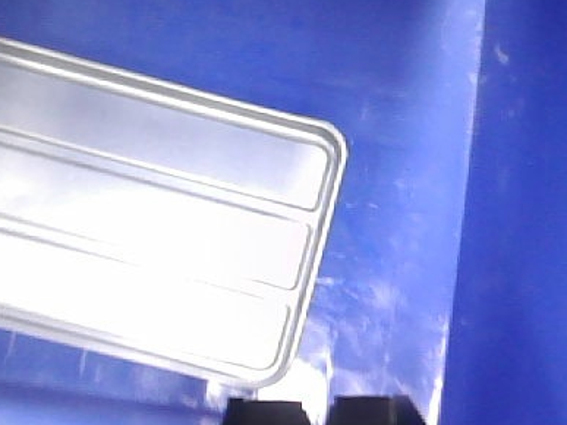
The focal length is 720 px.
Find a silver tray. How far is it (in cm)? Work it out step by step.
Location: (90, 201)
Edges: (54, 339), (124, 71)
Apparent size = sqrt((124 - 54)**2 + (339 - 71)**2) = 277 px
Actual size ~ 13.9 cm
Depth = focal length * actual size / apparent size = 720 * 13.9 / 277 = 36.1 cm
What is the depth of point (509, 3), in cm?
37.0
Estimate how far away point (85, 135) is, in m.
0.353
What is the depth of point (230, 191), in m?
0.349
